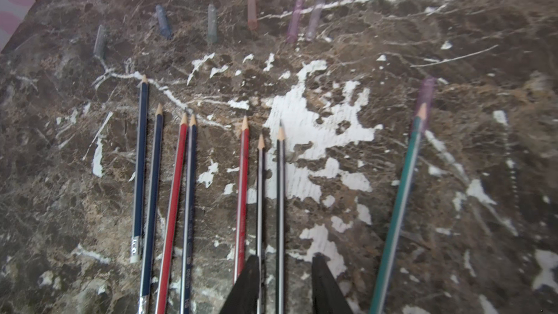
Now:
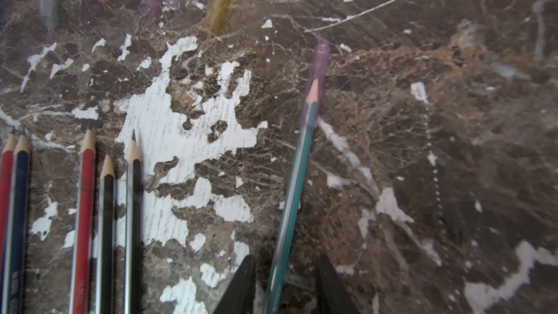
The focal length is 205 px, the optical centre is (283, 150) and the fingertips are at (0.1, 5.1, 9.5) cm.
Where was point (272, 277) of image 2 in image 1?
[391, 231]
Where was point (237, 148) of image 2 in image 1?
[359, 140]
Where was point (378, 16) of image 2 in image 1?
[468, 61]
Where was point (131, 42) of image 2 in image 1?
[273, 59]
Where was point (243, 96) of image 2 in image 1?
[362, 106]
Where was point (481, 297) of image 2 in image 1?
[548, 260]
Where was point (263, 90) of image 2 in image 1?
[379, 103]
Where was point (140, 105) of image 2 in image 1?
[282, 103]
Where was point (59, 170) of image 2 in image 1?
[218, 141]
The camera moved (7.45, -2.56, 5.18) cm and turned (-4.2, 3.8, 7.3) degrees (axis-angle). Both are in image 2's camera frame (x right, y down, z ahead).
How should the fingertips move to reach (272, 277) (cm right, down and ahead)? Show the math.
Same point in image 1: (391, 231)
Lens distortion: small
Corrected for the turn = (391, 231) rotated by (4.2, -3.8, -7.3) degrees = (380, 199)
Disparity in x = 380 - 272 = 108 px
Pixels from centre = 380 - 283 = 97 px
Depth = (focal length * move right - pixels from centre * move ahead) / disparity = (205 * 7.45 - 97 * 5.18) / 108 = (1527.25 - 502.46) / 108 = 1024.79 / 108 = 9.5 cm
Right of the camera ~ -0.5 cm
Down from the camera ~ 5.5 cm
From the fingertips = (right, down, depth) - fingertips = (-0.5, 5.5, 9.5) - (0.1, 5.1, 9.5) = (-0.6, 0.4, 0.0) cm
Between the fingers? yes
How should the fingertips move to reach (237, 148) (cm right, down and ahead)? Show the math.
Same point in image 1: (359, 140)
Lens distortion: small
Corrected for the turn = (359, 140) rotated by (4.2, -3.8, -7.3) degrees = (342, 117)
Disparity in x = 342 - 237 = 105 px
Pixels from centre = 342 - 283 = 59 px
Depth = (focal length * move right - pixels from centre * move ahead) / disparity = (205 * 7.45 - 59 * 5.18) / 105 = (1527.25 - 305.62) / 105 = 1221.63 / 105 = 11.6 cm
Right of the camera = (x - centre x) * depth / focal length = (237 - 283) * 11.6 / 205 = -2.6 cm
Down from the camera = (y - centre y) * depth / focal length = (148 - 150) * 11.6 / 205 = -0.1 cm
From the fingertips = (right, down, depth) - fingertips = (-2.6, -0.1, 11.6) - (0.1, 5.1, 9.5) = (-2.7, -5.2, 2.1) cm
Between the fingers? no
